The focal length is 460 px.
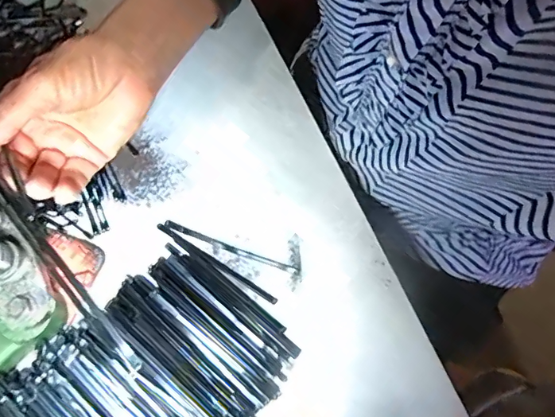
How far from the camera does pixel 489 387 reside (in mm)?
510

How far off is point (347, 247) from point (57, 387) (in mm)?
203

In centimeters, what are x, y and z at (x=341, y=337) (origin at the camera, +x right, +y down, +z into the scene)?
(4.4, 8.8, 31.1)

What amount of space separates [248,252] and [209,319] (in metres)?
0.053

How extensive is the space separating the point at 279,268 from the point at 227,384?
0.275 feet

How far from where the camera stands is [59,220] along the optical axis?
328 mm

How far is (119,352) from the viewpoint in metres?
0.279

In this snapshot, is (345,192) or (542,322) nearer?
(345,192)

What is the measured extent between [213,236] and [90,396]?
0.126 metres

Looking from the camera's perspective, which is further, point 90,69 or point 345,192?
point 345,192

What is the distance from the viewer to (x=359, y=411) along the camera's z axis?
29.8cm

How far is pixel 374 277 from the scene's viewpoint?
322 millimetres

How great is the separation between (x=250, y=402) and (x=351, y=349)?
77 mm

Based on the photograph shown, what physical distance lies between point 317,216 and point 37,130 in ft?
0.652

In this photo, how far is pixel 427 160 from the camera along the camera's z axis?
0.279m

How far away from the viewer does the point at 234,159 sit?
342 millimetres

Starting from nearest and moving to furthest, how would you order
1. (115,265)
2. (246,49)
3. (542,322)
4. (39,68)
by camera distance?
(39,68)
(115,265)
(246,49)
(542,322)

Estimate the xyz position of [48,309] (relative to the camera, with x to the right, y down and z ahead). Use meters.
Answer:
(-0.140, 0.062, 0.279)

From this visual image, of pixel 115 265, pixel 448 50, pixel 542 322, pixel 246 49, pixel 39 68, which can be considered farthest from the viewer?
pixel 542 322

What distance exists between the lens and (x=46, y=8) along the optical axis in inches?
15.01

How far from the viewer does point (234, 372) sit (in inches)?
11.42

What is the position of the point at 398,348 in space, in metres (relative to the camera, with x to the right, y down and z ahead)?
(0.082, 0.095, 0.309)

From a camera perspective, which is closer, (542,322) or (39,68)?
(39,68)
